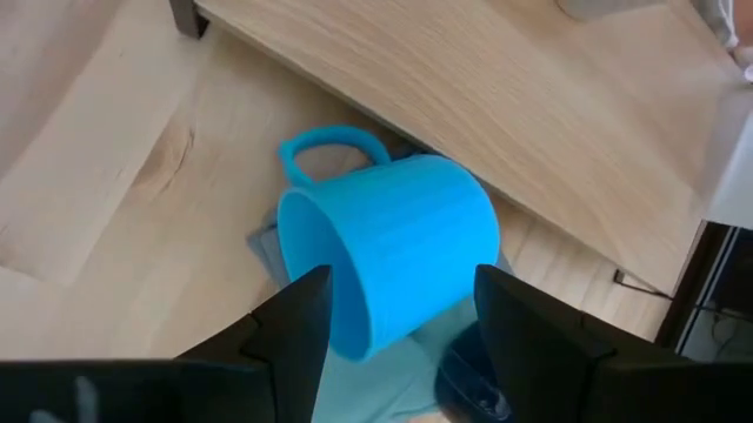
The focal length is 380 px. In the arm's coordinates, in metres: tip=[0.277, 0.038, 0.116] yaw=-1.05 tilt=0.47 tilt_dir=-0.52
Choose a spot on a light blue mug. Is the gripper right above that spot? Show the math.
Light blue mug: at (393, 222)
Where the gripper would land: (358, 250)
Gap right in the picture ≈ 0.019 m
Gap up in the picture ≈ 0.009 m
Picture right, in the arm's axes = (cos(yaw), sin(yaw)) = (cos(-1.05), sin(-1.05)) = (0.498, -0.867)
Picture up, in the arm's axes = (-sin(yaw), cos(yaw)) = (0.867, 0.498)
Move = gap right * picture right + gap up * picture up = 0.019 * (0.498, -0.867) + 0.009 * (0.867, 0.498) = (0.017, -0.012) m
New position = tip + move = (0.277, 0.038) + (0.017, -0.012) = (0.294, 0.026) m
Length of the move = sqrt(0.017^2 + (-0.012)^2) = 0.021 m
Lined up (within 0.02 m)? 0.021 >= 0.02, so no
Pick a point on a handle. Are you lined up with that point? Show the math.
Handle: at (341, 134)
Where the gripper would land: (358, 250)
Gap right in the picture ≈ 0.024 m, after correcting for the viewing angle (in raw pixels, the point is left of the landing spot)
Gap up in the picture ≈ 0.051 m
Picture right, in the arm's axes = (cos(yaw), sin(yaw)) = (cos(-1.05), sin(-1.05)) = (0.498, -0.867)
Picture up, in the arm's axes = (-sin(yaw), cos(yaw)) = (0.867, 0.498)
Move = gap right * picture right + gap up * picture up = 0.024 * (0.498, -0.867) + 0.051 * (0.867, 0.498) = (0.056, 0.005) m
New position = tip + move = (0.277, 0.038) + (0.056, 0.005) = (0.333, 0.043) m
Length of the move = sqrt(0.056^2 + 0.005^2) = 0.056 m
Lined up (within 0.02 m)? 0.056 >= 0.02, so no
